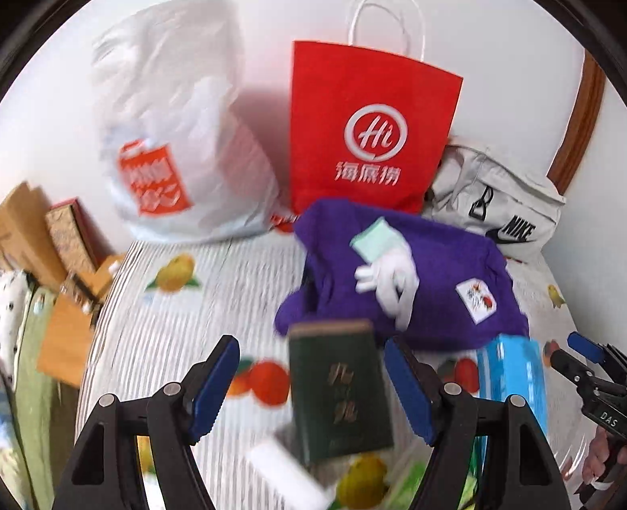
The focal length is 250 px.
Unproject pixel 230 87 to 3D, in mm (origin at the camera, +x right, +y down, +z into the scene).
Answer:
(-81, -168, 193)

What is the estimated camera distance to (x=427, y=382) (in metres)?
0.072

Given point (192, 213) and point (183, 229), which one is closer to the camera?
point (192, 213)

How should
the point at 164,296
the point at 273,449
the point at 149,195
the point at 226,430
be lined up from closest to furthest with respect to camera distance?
1. the point at 273,449
2. the point at 226,430
3. the point at 149,195
4. the point at 164,296

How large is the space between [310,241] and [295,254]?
4.4cm

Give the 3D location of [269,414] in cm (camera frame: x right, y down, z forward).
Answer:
(-4.4, 15.7, 20.5)

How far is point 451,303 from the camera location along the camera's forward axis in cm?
30.7

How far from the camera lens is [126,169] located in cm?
20.9

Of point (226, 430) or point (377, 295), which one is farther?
point (377, 295)

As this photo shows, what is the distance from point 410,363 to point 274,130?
16.07 inches

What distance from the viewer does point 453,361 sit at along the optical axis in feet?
0.832

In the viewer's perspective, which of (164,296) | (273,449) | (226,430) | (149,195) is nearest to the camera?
(273,449)

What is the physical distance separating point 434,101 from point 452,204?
190 millimetres

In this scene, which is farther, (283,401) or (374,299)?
(374,299)

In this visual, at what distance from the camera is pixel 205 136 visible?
20.5 centimetres

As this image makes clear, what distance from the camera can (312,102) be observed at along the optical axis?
0.263 m

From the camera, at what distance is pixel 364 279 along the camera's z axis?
300 mm

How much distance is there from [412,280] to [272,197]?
9.06 inches

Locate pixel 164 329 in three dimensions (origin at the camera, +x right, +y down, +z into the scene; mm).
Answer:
(-183, 87, 250)

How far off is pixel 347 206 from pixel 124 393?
39.7 cm

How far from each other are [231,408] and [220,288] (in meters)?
0.149

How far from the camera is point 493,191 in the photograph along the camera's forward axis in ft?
1.064

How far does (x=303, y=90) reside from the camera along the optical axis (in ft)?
0.819
